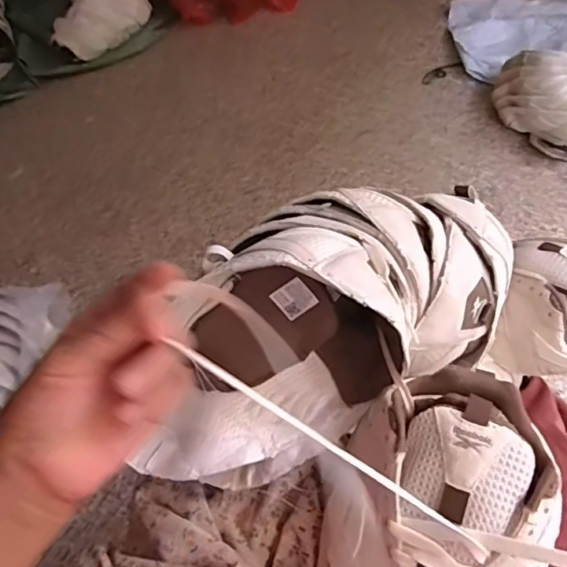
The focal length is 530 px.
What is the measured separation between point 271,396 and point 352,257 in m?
0.126

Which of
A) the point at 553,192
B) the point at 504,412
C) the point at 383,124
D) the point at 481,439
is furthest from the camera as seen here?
the point at 383,124

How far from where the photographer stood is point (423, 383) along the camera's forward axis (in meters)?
0.374

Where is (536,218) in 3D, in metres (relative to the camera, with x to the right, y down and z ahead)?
(0.481, -0.124, 0.980)

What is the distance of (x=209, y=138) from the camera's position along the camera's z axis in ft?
4.216

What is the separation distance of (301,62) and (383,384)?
115.8 cm

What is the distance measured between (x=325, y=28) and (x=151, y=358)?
1.373 metres

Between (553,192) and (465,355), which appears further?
(553,192)

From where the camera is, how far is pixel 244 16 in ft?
4.884

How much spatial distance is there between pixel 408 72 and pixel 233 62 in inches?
18.13

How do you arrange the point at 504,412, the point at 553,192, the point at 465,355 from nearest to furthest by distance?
the point at 504,412 < the point at 465,355 < the point at 553,192

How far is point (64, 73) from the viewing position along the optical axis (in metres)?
1.391

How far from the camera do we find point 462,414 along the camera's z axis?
32.9cm

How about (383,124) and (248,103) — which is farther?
(248,103)

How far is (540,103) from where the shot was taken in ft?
3.283

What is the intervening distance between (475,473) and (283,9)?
4.909 feet

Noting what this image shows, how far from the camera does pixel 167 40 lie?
4.893ft

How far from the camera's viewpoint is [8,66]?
1.456 meters

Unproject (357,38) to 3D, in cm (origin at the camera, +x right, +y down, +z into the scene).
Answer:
(19.6, -64.4, 139.0)

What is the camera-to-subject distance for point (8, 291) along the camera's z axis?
2.907ft

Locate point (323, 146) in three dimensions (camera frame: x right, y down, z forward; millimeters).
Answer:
(91, -302, 1175)

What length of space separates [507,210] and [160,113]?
854mm

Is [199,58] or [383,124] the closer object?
[383,124]
